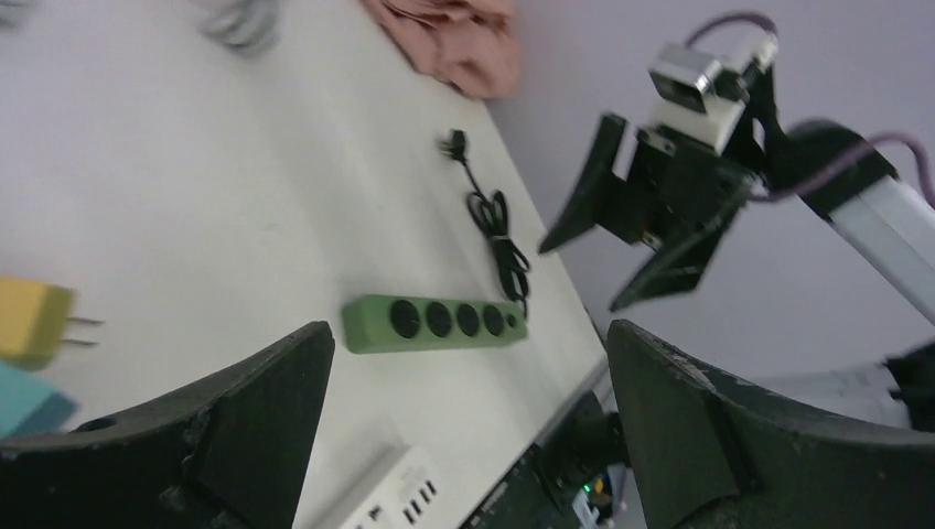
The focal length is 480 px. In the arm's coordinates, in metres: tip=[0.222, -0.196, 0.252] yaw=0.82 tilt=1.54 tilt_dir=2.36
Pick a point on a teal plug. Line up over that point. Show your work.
Teal plug: pixel (22, 402)
Spot straight below the gripper: (183, 468)
Gap right in the picture ≈ -0.086 m
Gap up in the picture ≈ 0.004 m
Picture right, in the arm's axes = (cos(yaw), sin(yaw)) = (cos(0.82), sin(0.82)) = (0.682, 0.731)
Picture up, in the arm's axes = (-sin(yaw), cos(yaw)) = (-0.731, 0.682)
Move = gap right * picture right + gap up * picture up = -0.086 * (0.682, 0.731) + 0.004 * (-0.731, 0.682) = (-0.062, -0.060) m
Goal = tip + move = (0.222, -0.196) + (-0.062, -0.060) = (0.160, -0.256) m
Length of the move = sqrt((-0.062)^2 + (-0.060)^2) = 0.086 m
Lined up before moving (within 0.02 m)? 0.086 >= 0.02, so no
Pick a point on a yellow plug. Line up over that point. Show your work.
Yellow plug: pixel (33, 320)
Spot straight below the gripper: (183, 468)
Gap right in the picture ≈ -0.099 m
Gap up in the picture ≈ 0.046 m
Picture right, in the arm's axes = (cos(yaw), sin(yaw)) = (cos(0.82), sin(0.82)) = (0.682, 0.731)
Picture up, in the arm's axes = (-sin(yaw), cos(yaw)) = (-0.731, 0.682)
Move = gap right * picture right + gap up * picture up = -0.099 * (0.682, 0.731) + 0.046 * (-0.731, 0.682) = (-0.101, -0.041) m
Goal = tip + move = (0.222, -0.196) + (-0.101, -0.041) = (0.121, -0.237) m
Length of the move = sqrt((-0.101)^2 + (-0.041)^2) = 0.109 m
Lined up before moving (within 0.02 m)? 0.109 >= 0.02, so no
